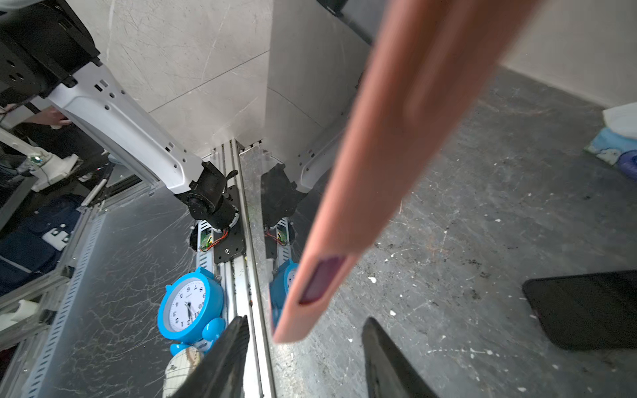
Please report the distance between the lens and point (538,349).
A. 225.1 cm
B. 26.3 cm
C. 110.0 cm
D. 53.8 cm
B.

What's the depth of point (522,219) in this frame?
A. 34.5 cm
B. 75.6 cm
A.

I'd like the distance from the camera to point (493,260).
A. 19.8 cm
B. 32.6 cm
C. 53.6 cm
B.

